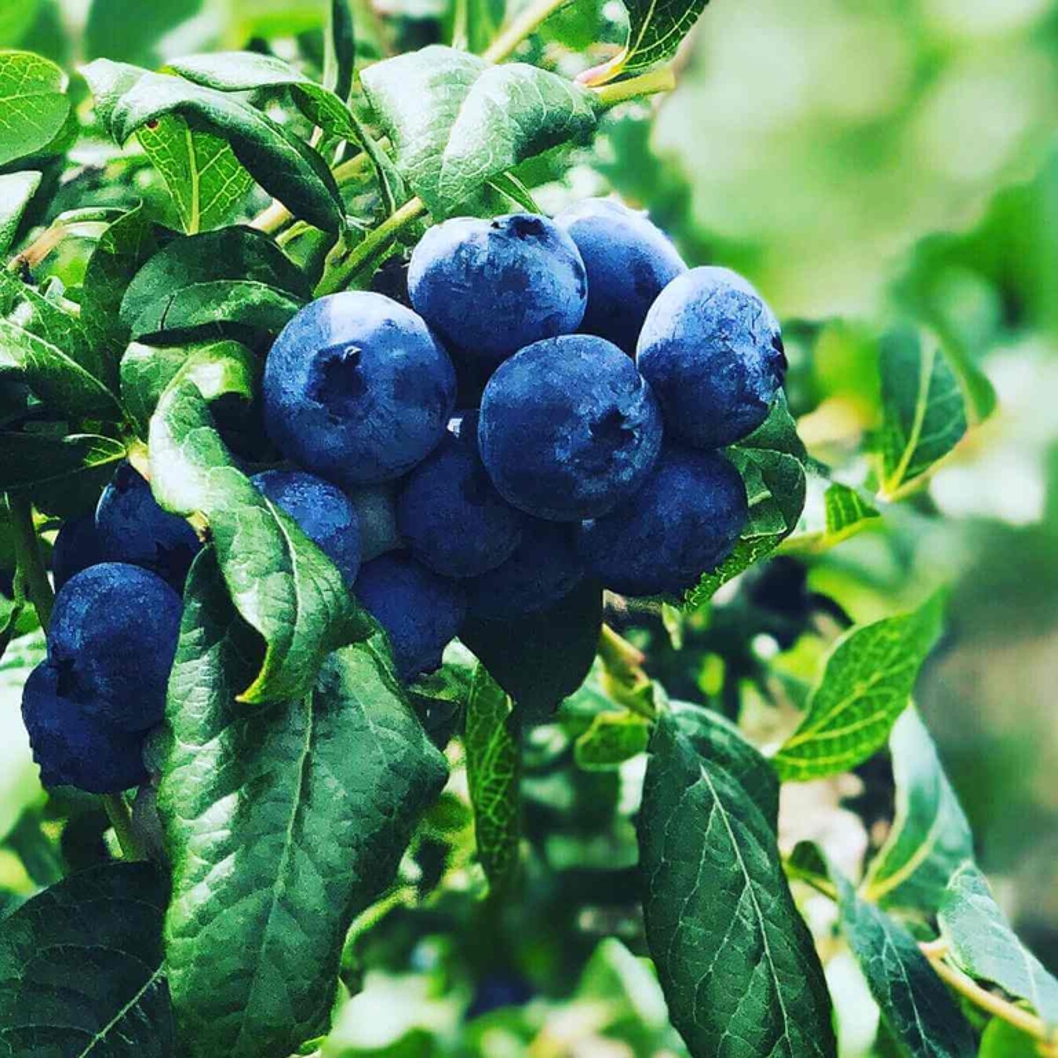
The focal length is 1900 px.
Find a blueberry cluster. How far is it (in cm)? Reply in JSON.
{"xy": [448, 459], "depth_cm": 16.3}
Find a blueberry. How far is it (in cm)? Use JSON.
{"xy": [357, 389], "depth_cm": 15.4}
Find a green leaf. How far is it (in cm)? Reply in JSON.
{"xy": [248, 540], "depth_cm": 14.0}
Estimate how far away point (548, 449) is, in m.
0.16
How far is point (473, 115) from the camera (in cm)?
15.4
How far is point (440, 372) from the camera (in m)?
0.16
